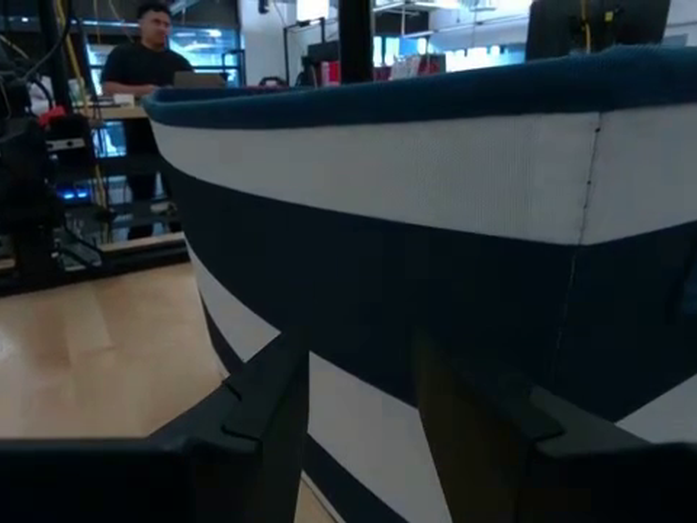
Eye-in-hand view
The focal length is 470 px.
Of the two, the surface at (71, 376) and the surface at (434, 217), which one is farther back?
surface at (71, 376)
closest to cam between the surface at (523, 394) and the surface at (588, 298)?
surface at (523, 394)
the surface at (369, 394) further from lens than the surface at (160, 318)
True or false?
false
